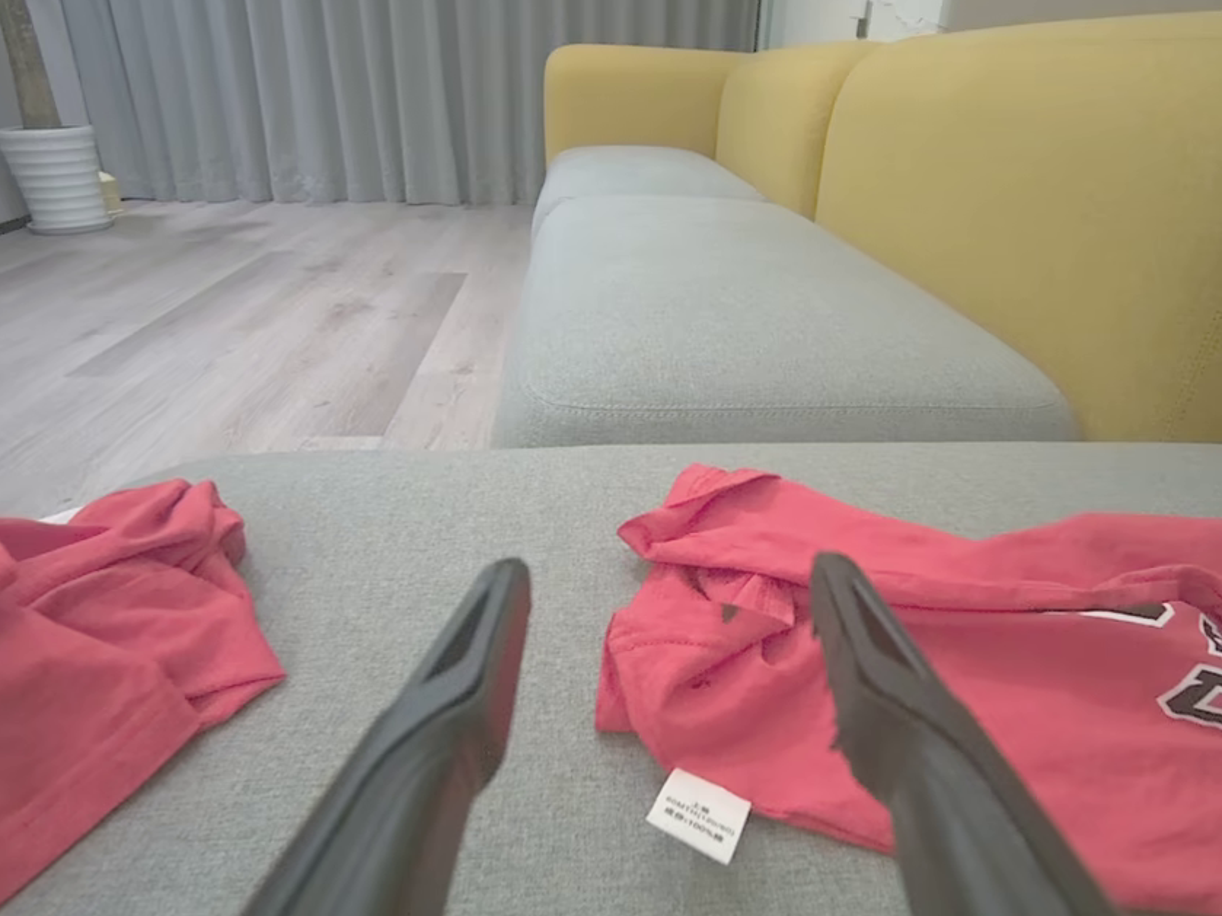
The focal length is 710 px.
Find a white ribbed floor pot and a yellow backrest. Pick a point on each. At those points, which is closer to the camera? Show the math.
White ribbed floor pot: pixel (47, 152), depth ≈ 255.0 cm
Yellow backrest: pixel (1212, 198), depth ≈ 58.7 cm
Compare the depths: 58.7 < 255.0
Answer: yellow backrest
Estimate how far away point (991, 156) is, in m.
0.903
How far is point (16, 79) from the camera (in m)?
2.511
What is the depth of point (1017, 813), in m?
0.064
